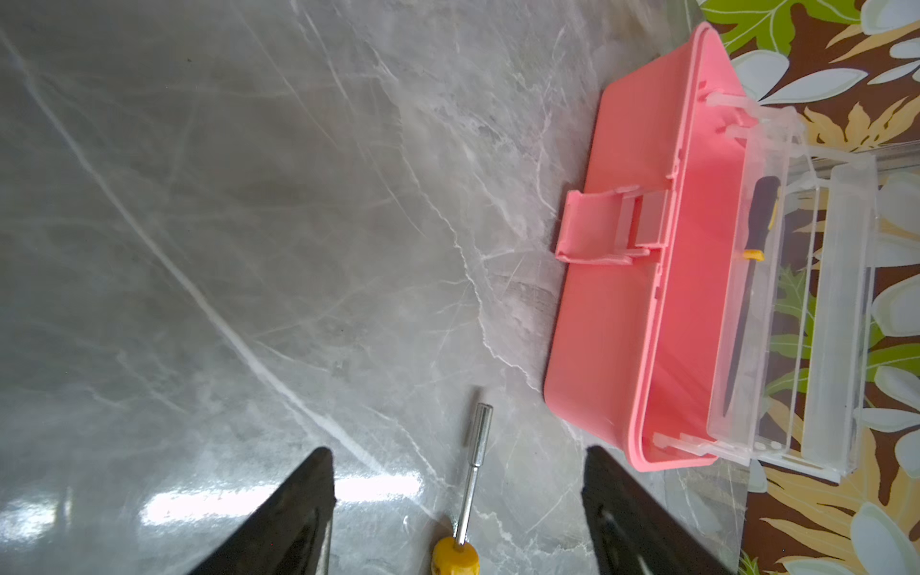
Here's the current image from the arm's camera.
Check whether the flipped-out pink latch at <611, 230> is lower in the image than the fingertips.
No
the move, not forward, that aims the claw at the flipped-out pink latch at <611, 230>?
Right by 10.3 cm; up by 2.2 cm
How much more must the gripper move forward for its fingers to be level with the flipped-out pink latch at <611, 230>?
14.1 cm
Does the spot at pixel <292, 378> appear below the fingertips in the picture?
No
